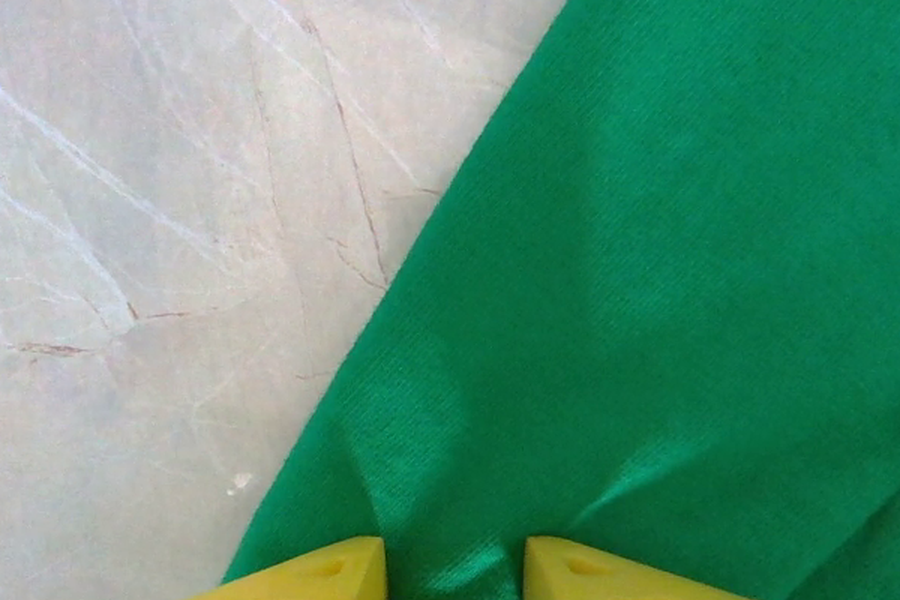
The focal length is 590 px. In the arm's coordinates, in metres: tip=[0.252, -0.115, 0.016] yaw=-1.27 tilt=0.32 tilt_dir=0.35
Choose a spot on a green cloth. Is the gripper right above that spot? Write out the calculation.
Green cloth: at (648, 344)
Where the gripper would land: (453, 568)
Gap right in the picture ≈ 0.027 m
Gap up in the picture ≈ 0.037 m
Picture right, in the arm's axes = (cos(yaw), sin(yaw)) = (cos(-1.27), sin(-1.27)) = (0.296, -0.955)
Picture up, in the arm's axes = (-sin(yaw), cos(yaw)) = (0.955, 0.296)
Move = gap right × picture right + gap up × picture up = 0.027 × (0.296, -0.955) + 0.037 × (0.955, 0.296) = (0.043, -0.015) m
Target = tip + move = (0.252, -0.115) + (0.043, -0.015) = (0.295, -0.130) m
Length of the move = √(0.043² + (-0.015)²) = 0.046 m
Lined up (within 0.02 m)? 0.046 ≥ 0.02, so no
